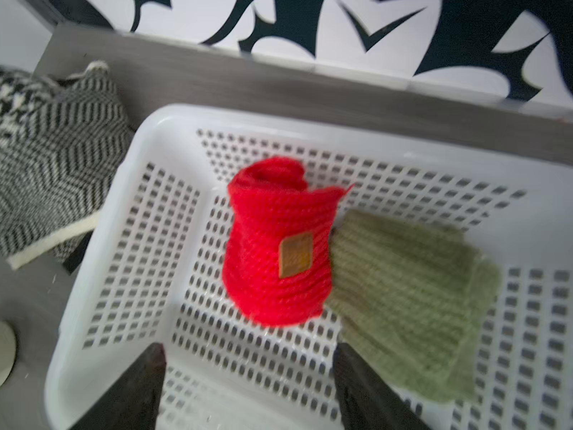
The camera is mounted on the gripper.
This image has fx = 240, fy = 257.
How far away from the viewer does the basket located at <101, 297> sit? 18.7 centimetres
Along the viewing direction, how far away is the scarf located at <275, 242>? 18.7 centimetres
Estimate the distance that separates point <55, 230> and the scarf located at <275, 242>. 25.8 centimetres
Tell me: point <166, 85> or point <506, 346>, which is nearer the camera? Point <506, 346>
What's the distance to point <61, 236> from the camera position? 24.6 centimetres
So is point <55, 230> further from the camera than 37 centimetres, would you say? No
Give me the range from the camera to point <87, 371>. 18.2 centimetres
Can you estimate how far the basket located at <101, 297> is from point <508, 57>? 44.8 centimetres
